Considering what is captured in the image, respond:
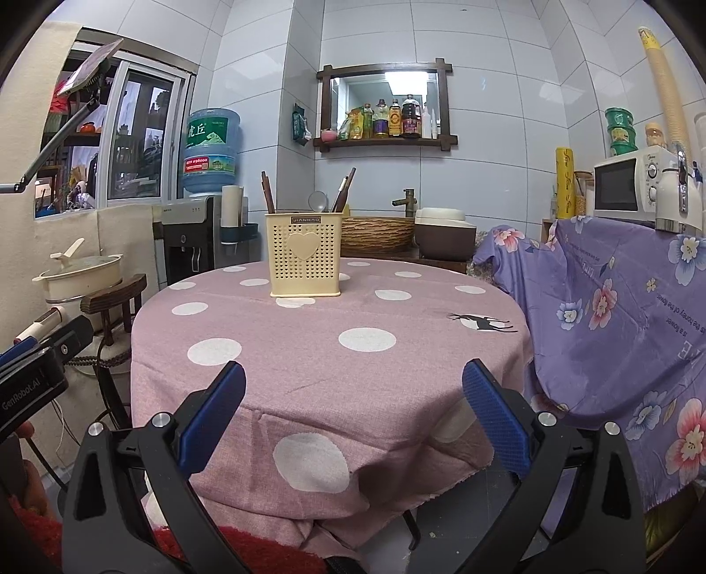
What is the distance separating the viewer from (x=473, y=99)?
1107 mm

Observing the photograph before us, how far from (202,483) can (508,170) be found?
5.164ft

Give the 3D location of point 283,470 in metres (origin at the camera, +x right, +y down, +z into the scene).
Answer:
(-0.057, 0.148, 0.176)

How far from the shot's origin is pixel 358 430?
0.630 feet

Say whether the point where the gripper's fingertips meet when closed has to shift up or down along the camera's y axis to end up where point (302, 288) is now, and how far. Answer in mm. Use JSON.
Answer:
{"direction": "up", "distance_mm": 31}

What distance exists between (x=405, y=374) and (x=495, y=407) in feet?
0.609

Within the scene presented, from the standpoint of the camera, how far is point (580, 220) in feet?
2.572

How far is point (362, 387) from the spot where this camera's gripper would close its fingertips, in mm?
121

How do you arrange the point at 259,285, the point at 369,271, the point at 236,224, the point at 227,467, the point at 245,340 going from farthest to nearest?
the point at 236,224 → the point at 369,271 → the point at 259,285 → the point at 245,340 → the point at 227,467

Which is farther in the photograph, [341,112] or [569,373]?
[341,112]

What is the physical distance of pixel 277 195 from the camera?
1125 mm

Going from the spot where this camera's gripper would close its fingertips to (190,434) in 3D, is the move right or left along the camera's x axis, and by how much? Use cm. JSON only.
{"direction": "left", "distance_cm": 4.8}

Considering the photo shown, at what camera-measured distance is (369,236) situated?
1.026 meters

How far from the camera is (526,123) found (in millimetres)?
1054

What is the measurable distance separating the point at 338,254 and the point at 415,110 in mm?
1088

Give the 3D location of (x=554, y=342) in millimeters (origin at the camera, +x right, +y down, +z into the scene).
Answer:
(677, 193, 716)

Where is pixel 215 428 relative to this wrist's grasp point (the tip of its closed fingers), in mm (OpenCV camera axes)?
(-49, 13, -54)

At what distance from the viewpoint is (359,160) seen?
136.7 cm

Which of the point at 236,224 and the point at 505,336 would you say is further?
the point at 236,224

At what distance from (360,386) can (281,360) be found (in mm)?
94

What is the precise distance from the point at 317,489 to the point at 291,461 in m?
0.033

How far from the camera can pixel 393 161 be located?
1.321m

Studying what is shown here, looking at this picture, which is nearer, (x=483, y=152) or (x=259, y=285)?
(x=259, y=285)

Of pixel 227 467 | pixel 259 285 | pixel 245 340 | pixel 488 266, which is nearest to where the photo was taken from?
pixel 227 467

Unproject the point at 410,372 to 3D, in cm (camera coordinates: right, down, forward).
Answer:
(5.6, 8.8, 25.8)

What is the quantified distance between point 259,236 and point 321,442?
3.701ft

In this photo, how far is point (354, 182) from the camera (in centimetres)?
140.3
